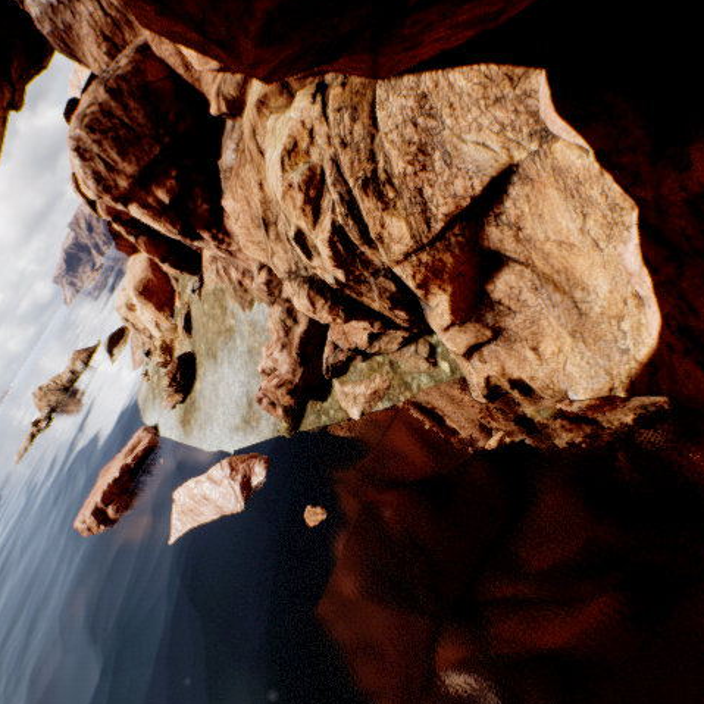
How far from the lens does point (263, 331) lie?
35.3ft

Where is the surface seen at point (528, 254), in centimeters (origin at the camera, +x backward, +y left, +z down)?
(-530, -193, -104)

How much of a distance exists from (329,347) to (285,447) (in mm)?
2775

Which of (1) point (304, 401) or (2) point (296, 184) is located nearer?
(2) point (296, 184)

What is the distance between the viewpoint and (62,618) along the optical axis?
14.9 metres

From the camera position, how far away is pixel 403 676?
521 centimetres

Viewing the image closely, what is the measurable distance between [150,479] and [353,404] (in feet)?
33.4

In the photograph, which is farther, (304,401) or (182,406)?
(182,406)

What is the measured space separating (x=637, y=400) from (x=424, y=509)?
2958mm

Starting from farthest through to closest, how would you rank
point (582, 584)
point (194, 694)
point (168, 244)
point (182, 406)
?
point (182, 406) > point (168, 244) > point (194, 694) > point (582, 584)

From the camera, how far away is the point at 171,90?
25.8 ft

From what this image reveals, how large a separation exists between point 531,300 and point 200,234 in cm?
624

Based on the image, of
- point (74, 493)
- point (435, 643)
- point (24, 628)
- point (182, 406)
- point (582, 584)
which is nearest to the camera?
point (582, 584)

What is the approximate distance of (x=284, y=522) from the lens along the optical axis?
8.55 m

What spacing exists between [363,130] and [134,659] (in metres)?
11.6

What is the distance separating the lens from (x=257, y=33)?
2.03 metres

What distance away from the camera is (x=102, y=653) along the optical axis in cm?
1132

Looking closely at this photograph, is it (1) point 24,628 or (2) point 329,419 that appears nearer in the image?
(2) point 329,419

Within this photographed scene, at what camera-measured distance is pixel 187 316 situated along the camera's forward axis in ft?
49.4

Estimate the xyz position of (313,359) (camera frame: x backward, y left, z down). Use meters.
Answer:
(-8.95, 0.73, 0.18)

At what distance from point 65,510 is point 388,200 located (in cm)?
2422

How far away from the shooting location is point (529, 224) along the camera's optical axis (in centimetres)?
507

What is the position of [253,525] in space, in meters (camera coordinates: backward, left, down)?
(-9.26, 2.01, 3.55)
